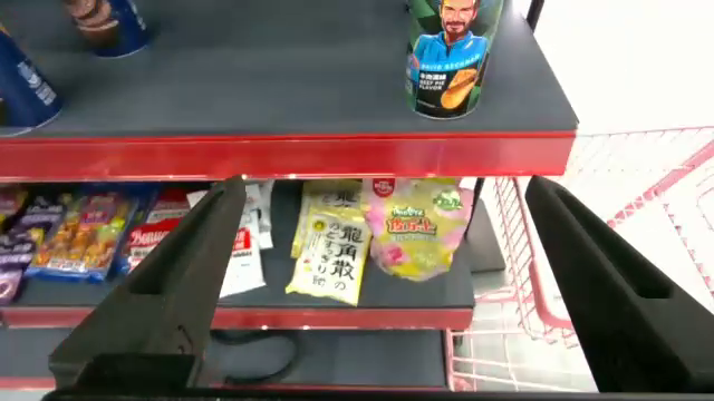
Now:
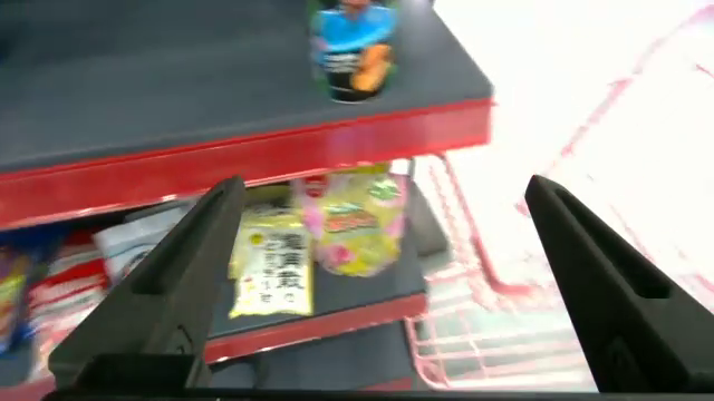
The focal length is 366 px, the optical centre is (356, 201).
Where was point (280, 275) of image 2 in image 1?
[335, 263]
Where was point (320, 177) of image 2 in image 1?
[389, 179]
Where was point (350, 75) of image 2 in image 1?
[437, 93]
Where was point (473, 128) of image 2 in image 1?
[552, 157]
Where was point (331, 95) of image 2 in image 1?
[415, 107]
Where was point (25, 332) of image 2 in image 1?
[122, 265]
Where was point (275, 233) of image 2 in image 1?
[337, 223]
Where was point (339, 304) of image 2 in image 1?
[385, 302]
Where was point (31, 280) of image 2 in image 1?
[132, 224]
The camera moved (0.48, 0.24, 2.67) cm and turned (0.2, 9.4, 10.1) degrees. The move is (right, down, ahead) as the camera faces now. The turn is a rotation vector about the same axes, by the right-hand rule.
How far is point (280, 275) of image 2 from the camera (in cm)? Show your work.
Match in image 1: (335, 263)
Lens distortion: small
Without the rotation = (335, 263) rotated by (-0.2, -9.4, -10.1) degrees = (286, 274)
Parallax in x = 286 − 280 = 6 px, too small to triangulate
Estimated depth ≈ 65.3 cm
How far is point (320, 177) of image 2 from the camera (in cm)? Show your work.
Match in image 1: (389, 179)
Lens distortion: small
Without the rotation = (389, 179) rotated by (-0.2, -9.4, -10.1) degrees = (325, 180)
Parallax in x = 325 − 320 = 5 px, too small to triangulate
Estimated depth ≈ 54.9 cm
